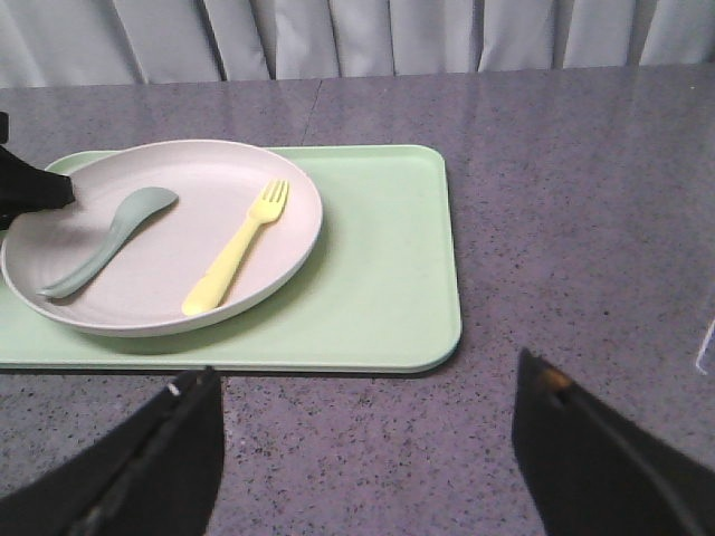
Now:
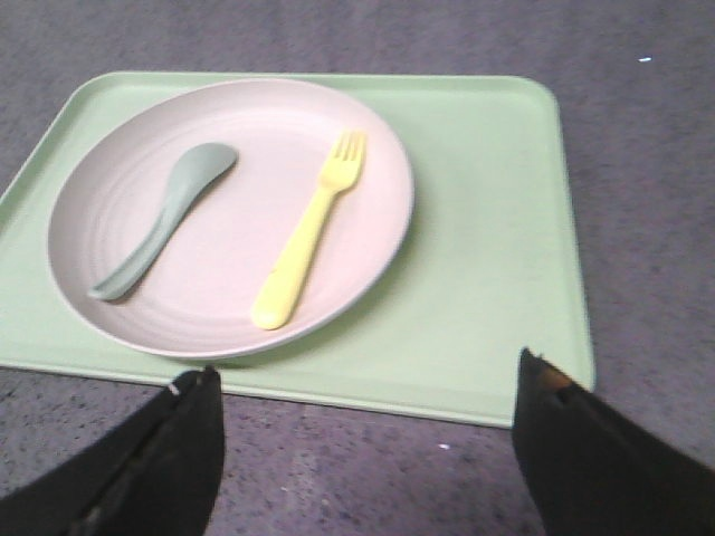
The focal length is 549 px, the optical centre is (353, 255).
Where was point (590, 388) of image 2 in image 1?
[464, 347]
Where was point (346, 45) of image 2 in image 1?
[282, 131]
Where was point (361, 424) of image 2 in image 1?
[277, 386]
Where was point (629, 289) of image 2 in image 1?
[497, 280]
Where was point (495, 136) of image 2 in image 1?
[397, 185]
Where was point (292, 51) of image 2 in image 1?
[237, 136]
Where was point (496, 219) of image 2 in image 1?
[395, 238]
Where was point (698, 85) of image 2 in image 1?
[555, 148]
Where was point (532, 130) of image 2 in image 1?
[426, 180]
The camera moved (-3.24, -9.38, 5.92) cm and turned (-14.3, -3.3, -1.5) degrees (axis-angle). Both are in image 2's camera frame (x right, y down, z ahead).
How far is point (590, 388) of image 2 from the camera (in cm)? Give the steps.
Match in image 1: (464, 347)
Lens distortion: small
Corrected for the turn = (464, 347) rotated by (14.3, 3.3, 1.5) degrees = (495, 213)
Shift in y = 213 - 388 = -175 px
Pixels from centre = 213 - 255 = -42 px
Depth = (focal length × move down - pixels from centre × move ahead) / shift = (549 × (-9.38) - (-42) × 5.92) / (-175) = (-5149.62 - (-248.64)) / (-175) = -4900.98 / (-175) = 28.0 cm
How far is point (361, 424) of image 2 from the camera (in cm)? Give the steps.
Match in image 1: (277, 386)
Lens distortion: small
Corrected for the turn = (277, 386) rotated by (14.3, 3.3, 1.5) degrees = (309, 245)
Shift in y = 245 - 424 = -179 px
Pixels from centre = 245 - 255 = -10 px
Depth = (focal length × move down - pixels from centre × move ahead) / shift = (549 × (-9.38) - (-10) × 5.92) / (-179) = (-5149.62 - (-59.2)) / (-179) = -5090.42 / (-179) = 28.4 cm
